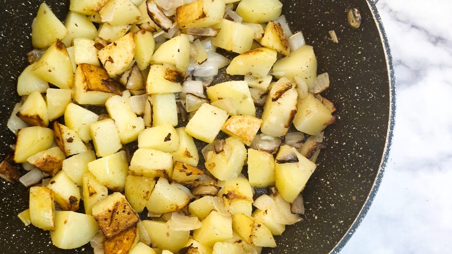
Of the two, the spot at (428, 88) and the spot at (388, 113), the farther is the spot at (428, 88).
The diced potato located at (292, 173) is at a depth of 47.3 centimetres.
The vector from the chopped onion located at (182, 222) to the spot at (203, 16) has a length of 13.2 centimetres.
The spot at (151, 189) lies at a distance from the diced potato located at (292, 173) of about 8.9 centimetres.
